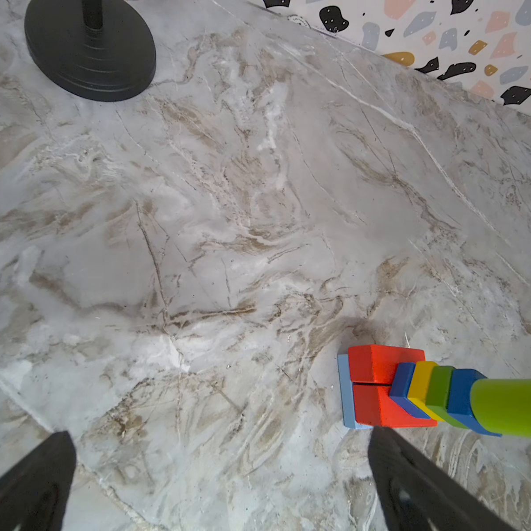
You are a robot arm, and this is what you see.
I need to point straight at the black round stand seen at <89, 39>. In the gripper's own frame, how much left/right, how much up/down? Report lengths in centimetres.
Move the gripper 11.9 cm left and 14.8 cm up.
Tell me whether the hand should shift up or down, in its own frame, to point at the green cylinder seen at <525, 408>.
To aim directly at the green cylinder seen at <525, 408>, the end effector must shift, in its own frame, down.
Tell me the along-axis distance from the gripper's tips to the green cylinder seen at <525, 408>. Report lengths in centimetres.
5.3 cm forward.
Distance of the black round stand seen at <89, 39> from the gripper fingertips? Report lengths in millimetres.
I'd put it at 334 mm.
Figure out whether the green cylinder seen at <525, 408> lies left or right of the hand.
Looks like right.
